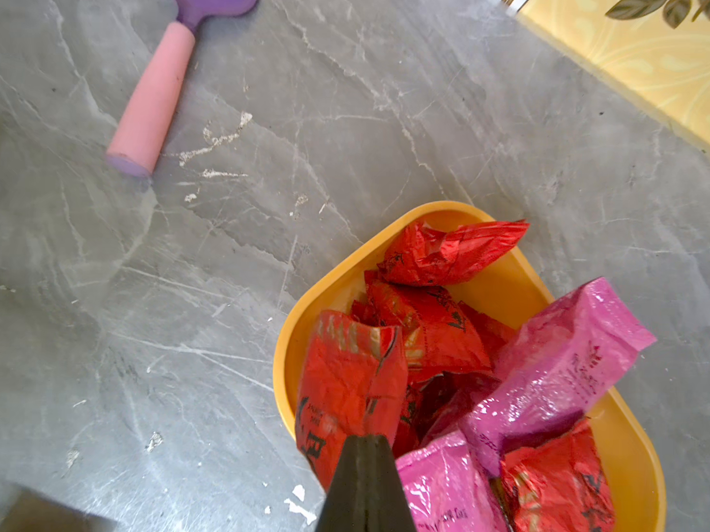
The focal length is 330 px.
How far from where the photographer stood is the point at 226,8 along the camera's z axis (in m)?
0.245

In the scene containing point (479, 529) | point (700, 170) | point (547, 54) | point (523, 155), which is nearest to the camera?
point (479, 529)

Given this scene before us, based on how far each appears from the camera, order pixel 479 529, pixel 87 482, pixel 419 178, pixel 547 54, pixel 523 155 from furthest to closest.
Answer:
pixel 547 54 > pixel 523 155 > pixel 419 178 > pixel 87 482 > pixel 479 529

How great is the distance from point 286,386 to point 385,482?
0.331 ft

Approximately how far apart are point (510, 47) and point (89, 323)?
403 millimetres

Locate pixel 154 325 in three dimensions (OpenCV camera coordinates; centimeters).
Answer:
(-13.0, 3.6, 21.4)

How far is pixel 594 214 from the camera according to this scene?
303mm

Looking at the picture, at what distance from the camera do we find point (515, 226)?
0.161 m

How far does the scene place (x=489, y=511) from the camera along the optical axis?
0.524 feet

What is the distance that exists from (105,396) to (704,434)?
0.492 meters

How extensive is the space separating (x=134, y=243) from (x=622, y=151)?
438 millimetres

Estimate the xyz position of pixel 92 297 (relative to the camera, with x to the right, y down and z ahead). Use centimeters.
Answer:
(-16.6, 1.9, 20.9)

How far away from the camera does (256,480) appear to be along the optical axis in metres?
0.214

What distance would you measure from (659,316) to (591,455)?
210 mm

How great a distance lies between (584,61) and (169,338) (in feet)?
1.470

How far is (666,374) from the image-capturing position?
0.295 metres

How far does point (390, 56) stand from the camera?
279 mm

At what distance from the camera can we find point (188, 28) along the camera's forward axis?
0.749 ft

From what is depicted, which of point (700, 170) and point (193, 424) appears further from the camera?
point (700, 170)

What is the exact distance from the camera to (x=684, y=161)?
0.342m

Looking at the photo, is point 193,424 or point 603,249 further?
point 603,249

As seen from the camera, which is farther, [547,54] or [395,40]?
[547,54]

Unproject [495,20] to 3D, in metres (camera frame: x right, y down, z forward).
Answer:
(0.134, -0.219, 0.310)
